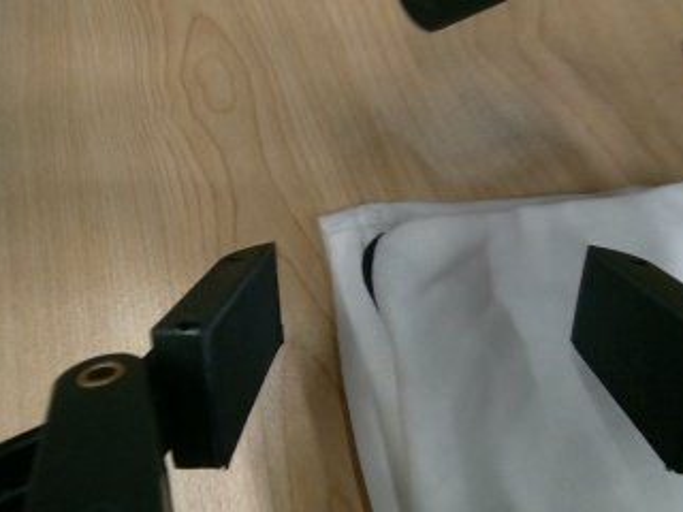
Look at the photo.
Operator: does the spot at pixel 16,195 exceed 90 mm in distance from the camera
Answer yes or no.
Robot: Yes
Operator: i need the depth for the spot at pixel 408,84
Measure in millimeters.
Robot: About 161 mm
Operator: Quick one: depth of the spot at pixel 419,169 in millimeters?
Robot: About 149 mm
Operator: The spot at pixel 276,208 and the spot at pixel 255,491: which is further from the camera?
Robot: The spot at pixel 276,208
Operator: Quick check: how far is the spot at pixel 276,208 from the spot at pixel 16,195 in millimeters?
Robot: About 79 mm
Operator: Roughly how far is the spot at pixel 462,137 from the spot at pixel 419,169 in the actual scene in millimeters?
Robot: About 20 mm
